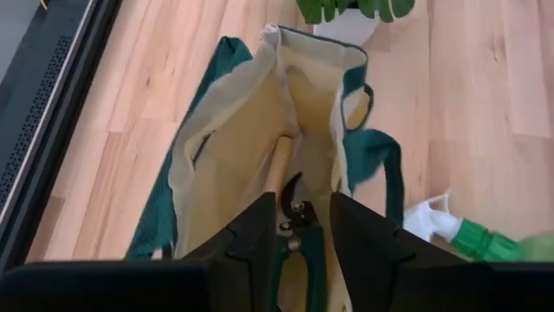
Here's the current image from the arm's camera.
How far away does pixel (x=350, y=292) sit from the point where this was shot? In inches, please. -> 3.4 in
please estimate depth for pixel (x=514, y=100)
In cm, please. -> 31.8 cm
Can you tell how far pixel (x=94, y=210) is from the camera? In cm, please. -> 28.0 cm
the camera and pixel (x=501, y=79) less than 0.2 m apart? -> nope
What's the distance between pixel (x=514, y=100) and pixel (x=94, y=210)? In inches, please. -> 18.6 in
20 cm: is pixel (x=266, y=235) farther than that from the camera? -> nope
